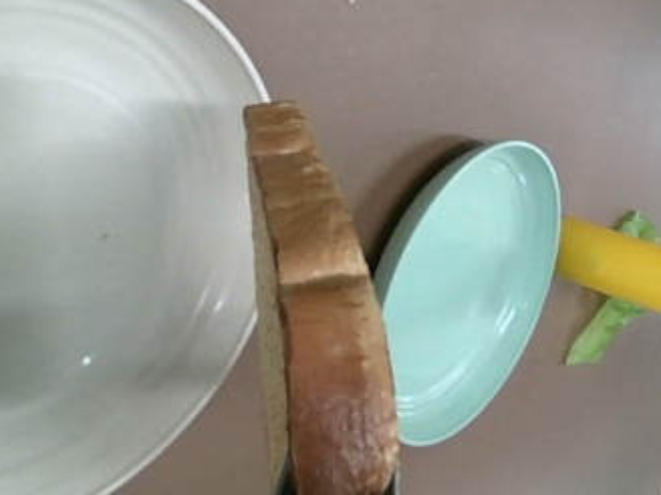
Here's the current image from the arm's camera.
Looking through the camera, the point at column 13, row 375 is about 28.4 cm away.
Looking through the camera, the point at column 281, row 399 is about 14.4 cm away.
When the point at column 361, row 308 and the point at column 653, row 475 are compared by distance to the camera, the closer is the point at column 361, row 308.
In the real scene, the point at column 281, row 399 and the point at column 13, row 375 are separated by 17.4 cm, point to point.
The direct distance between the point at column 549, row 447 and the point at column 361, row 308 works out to 68.8 cm.
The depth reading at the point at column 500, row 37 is 46.0 cm.
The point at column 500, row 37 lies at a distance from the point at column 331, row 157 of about 15.4 cm.
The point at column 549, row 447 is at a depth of 76.1 cm.
